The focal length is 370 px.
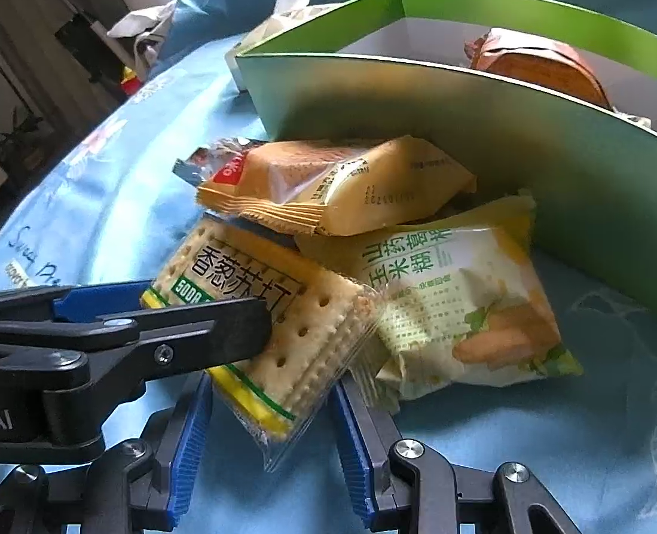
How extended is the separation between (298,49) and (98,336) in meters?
0.22

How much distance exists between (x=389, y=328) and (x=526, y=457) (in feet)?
0.21

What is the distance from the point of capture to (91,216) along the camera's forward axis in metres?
0.25

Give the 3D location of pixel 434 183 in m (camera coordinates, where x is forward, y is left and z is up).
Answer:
(0.144, -0.044, 0.034)

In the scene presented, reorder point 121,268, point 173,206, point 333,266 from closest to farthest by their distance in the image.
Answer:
point 333,266, point 121,268, point 173,206

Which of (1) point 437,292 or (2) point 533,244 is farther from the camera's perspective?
(2) point 533,244

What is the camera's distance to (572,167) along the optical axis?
0.11m

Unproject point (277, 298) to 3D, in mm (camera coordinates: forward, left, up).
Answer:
(117, 16, -10)

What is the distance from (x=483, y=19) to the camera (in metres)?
0.24

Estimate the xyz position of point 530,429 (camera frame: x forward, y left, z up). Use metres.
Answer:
(0.100, -0.069, -0.051)

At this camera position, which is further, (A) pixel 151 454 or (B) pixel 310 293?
(B) pixel 310 293

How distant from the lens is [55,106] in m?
1.60

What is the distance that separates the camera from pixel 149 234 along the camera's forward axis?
211mm

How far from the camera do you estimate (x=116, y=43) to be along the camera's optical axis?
0.95 meters

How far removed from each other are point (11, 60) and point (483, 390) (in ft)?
8.37

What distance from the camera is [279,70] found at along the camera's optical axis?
0.563 ft

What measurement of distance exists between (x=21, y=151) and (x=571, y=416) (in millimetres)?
2410

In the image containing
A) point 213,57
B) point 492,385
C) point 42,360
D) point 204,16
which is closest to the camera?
point 42,360

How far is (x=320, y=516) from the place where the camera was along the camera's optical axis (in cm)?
9.7

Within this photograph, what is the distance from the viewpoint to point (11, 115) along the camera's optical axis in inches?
57.03

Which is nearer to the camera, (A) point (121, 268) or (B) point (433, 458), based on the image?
(B) point (433, 458)

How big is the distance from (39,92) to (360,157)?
7.958 feet

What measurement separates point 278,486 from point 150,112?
1.308 feet
